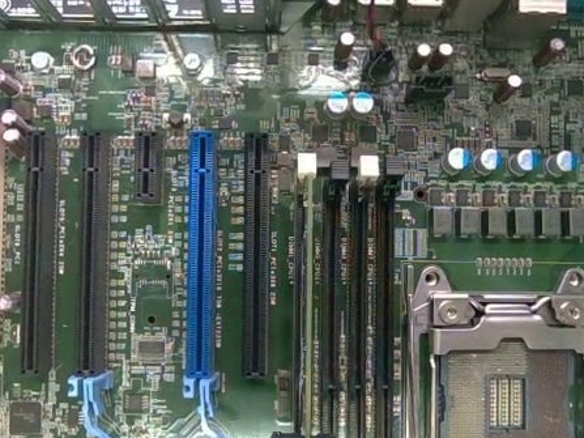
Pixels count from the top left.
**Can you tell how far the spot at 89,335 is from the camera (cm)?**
18.8 cm.

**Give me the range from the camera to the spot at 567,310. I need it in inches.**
7.6 in.

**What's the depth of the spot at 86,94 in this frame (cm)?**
20.2 cm.

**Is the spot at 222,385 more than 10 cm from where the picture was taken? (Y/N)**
Y.

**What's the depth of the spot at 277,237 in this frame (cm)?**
19.7 cm.

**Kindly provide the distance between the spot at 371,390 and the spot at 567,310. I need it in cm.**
8.0 cm.

